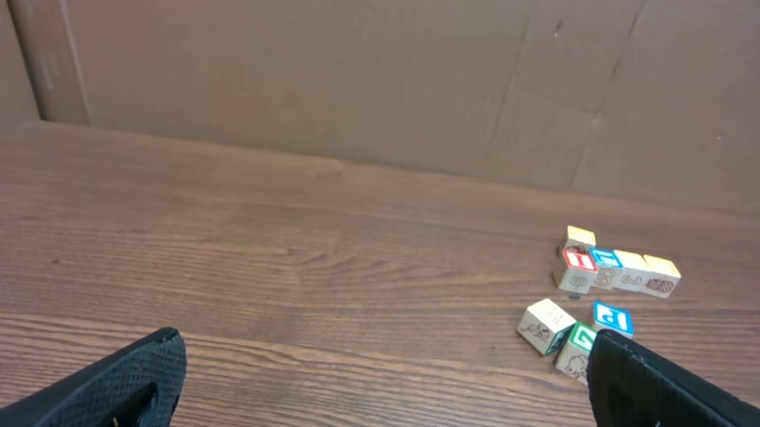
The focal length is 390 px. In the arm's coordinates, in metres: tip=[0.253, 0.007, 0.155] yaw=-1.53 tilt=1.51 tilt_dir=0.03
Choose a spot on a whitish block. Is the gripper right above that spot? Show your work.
Whitish block: pixel (544, 326)
Spot straight below the gripper: below the picture
Gap right in the picture ≈ 0.154 m
Gap up in the picture ≈ 0.159 m
Picture right, in the arm's axes = (cos(yaw), sin(yaw)) = (cos(-1.53), sin(-1.53)) = (0.041, -0.999)
Picture up, in the arm's axes = (-sin(yaw), cos(yaw)) = (0.999, 0.041)
Move = gap right × picture right + gap up × picture up = 0.154 × (0.041, -0.999) + 0.159 × (0.999, 0.041) = (0.165, -0.147) m
New position = tip + move = (0.253, 0.007) + (0.165, -0.147) = (0.418, -0.140) m
Length of the move = √(0.165² + (-0.147)²) = 0.221 m
Lined up (within 0.02 m)? 0.221 ≥ 0.02, so no
